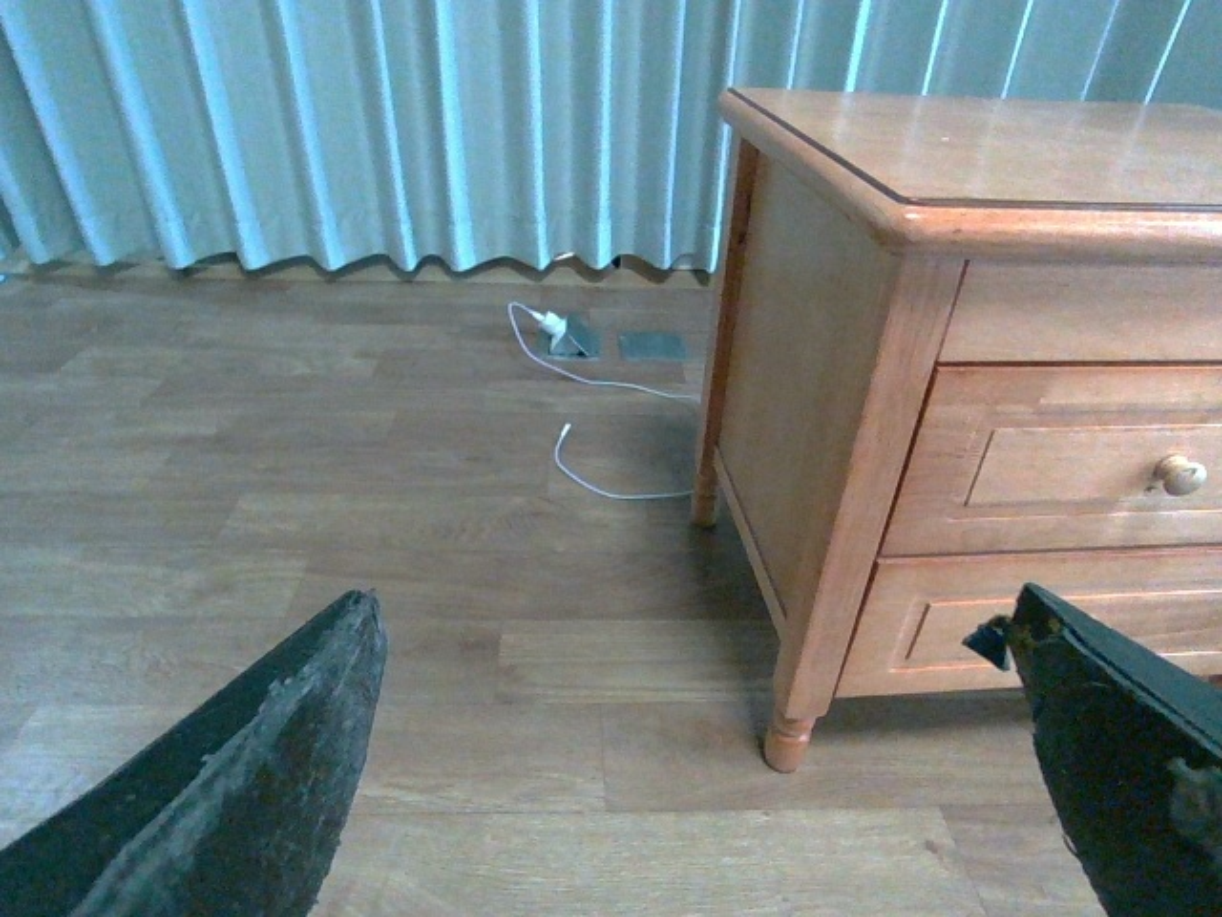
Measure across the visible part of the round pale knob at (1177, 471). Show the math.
Actual span ~ 2.9 cm
Edges: (1164, 458), (1197, 490)
Span in the image = sqrt((1197 - 1164)**2 + (490 - 458)**2) = 46 px
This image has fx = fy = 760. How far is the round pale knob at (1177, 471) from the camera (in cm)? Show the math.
Depth = focal length * actual span / span in the image = 760 * 2.9 / 46 = 47.9 cm
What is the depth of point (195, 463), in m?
1.070
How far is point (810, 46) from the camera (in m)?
1.466
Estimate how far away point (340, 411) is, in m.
1.204
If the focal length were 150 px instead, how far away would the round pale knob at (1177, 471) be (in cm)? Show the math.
Depth = focal length * actual span / span in the image = 150 * 2.9 / 46 = 9.5 cm
